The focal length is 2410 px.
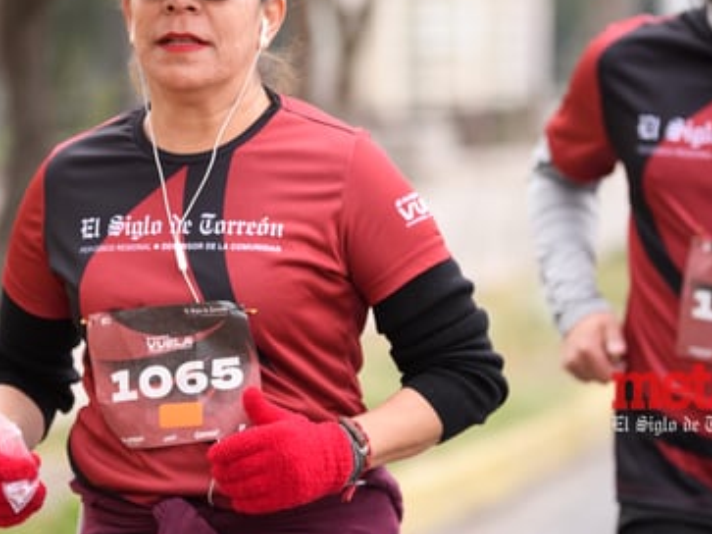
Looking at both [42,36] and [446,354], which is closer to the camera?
[446,354]

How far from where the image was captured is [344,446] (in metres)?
3.25

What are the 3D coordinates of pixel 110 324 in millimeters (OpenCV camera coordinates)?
(-347, 82, 3400)

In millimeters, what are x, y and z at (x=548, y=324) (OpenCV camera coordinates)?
(1140, 343, 14320)

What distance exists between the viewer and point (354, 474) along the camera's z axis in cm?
327

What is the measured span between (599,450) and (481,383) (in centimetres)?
846

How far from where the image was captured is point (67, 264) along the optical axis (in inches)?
138

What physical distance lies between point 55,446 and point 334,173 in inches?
271

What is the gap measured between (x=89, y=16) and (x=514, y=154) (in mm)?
7684

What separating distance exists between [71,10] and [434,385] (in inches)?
796

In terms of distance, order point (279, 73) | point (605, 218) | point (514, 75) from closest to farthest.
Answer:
point (279, 73) → point (605, 218) → point (514, 75)

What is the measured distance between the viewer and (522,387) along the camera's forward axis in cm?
1240

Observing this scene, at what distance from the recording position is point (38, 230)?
140 inches

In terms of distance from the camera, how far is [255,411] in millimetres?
3202

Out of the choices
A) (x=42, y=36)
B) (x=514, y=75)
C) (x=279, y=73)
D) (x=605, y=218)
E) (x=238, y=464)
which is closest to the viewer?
(x=238, y=464)

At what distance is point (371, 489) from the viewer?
3482mm

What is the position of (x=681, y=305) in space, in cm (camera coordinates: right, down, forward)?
(60, 7, 444)

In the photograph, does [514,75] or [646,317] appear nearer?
[646,317]

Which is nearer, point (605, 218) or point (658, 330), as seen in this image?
point (658, 330)

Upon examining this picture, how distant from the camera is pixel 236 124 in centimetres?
348

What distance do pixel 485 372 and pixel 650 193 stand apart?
1.16 m

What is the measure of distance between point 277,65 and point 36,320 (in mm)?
594

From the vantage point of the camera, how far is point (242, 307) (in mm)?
3343
